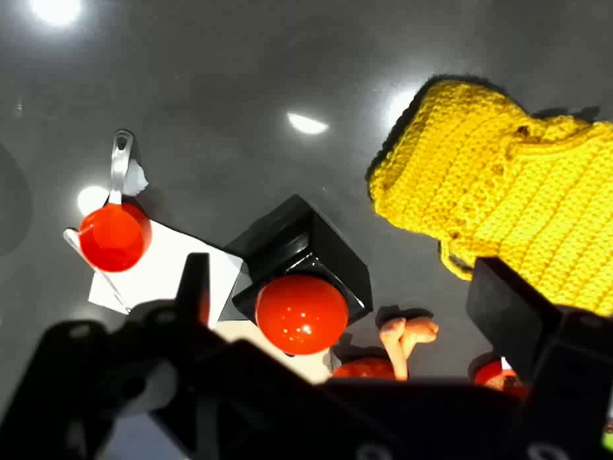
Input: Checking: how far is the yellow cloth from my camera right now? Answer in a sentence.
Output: Its depth is about 42.1 cm.
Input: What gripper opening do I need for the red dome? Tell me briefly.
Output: About 8.7 cm, judging by the image.
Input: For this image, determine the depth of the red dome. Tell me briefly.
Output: Roughly 43.1 cm from the viewpoint.
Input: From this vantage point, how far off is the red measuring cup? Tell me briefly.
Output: Roughly 52.4 cm from the viewpoint.
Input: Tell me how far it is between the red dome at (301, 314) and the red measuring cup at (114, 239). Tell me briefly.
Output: Approximately 22.4 cm.
